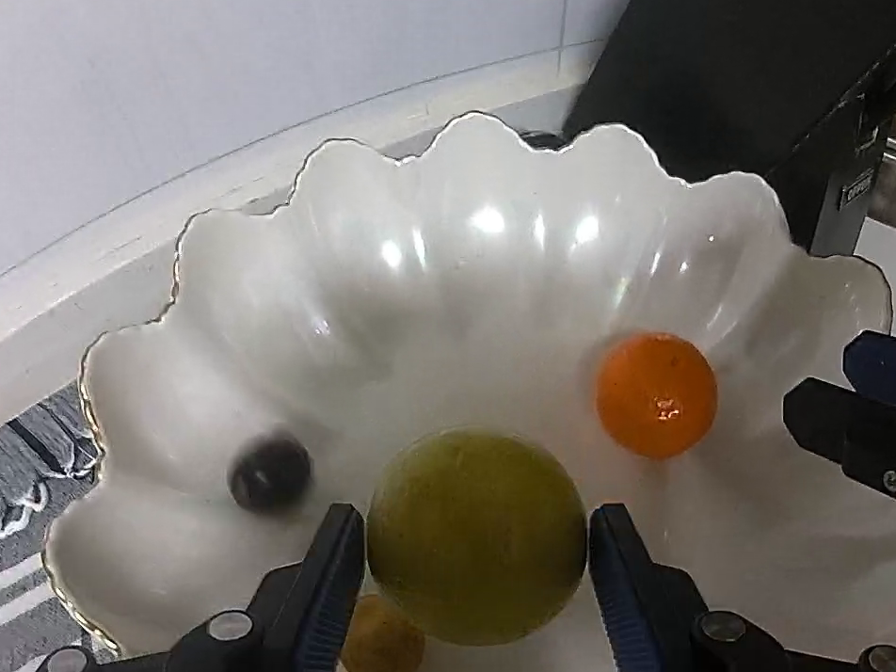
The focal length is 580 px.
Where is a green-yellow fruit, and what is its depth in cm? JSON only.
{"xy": [478, 539], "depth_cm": 10.0}
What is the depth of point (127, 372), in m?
0.16
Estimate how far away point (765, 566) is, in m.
0.18
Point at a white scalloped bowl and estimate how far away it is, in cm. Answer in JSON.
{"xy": [483, 256], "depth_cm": 24.1}
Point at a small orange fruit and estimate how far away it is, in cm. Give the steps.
Pixel: (656, 393)
Endpoints: (656, 333), (656, 460)
Size in the image = 460 - 333 = 127 px
Physical size ≈ 4.4 cm
Depth = focal length × physical size / size in the image = 580 × 4.4 / 127 = 20.1 cm
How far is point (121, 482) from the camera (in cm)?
14.6
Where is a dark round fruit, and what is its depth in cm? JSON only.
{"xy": [267, 473], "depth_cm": 19.2}
